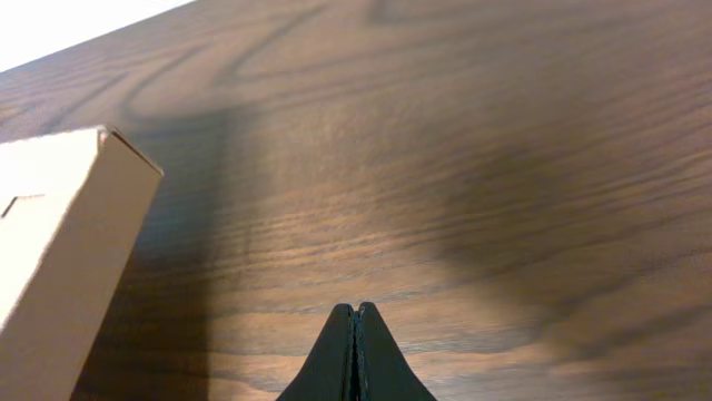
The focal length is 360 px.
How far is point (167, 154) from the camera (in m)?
0.296
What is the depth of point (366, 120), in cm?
25.5
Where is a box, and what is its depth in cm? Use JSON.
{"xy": [80, 179], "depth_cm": 16.3}
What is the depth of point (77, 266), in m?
0.158
